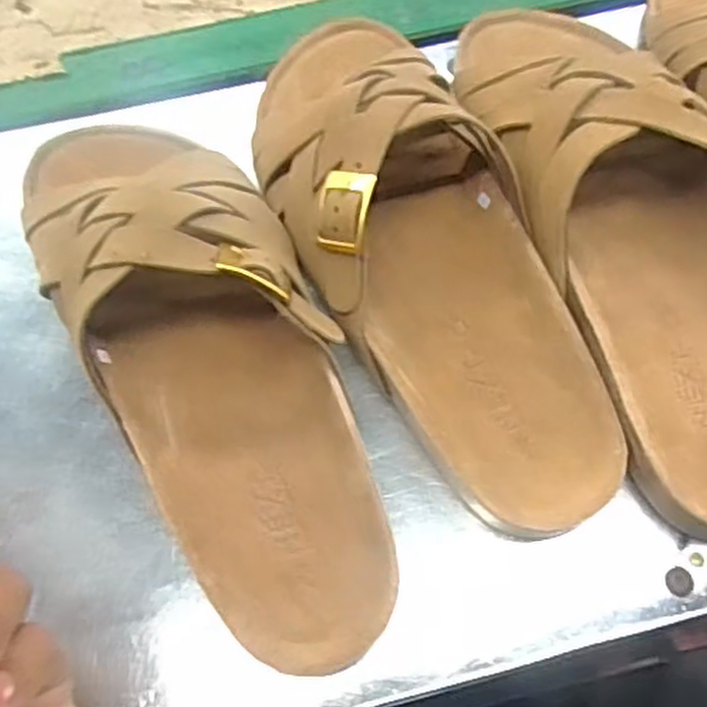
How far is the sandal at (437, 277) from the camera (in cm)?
31.4
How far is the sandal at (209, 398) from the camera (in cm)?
29.7
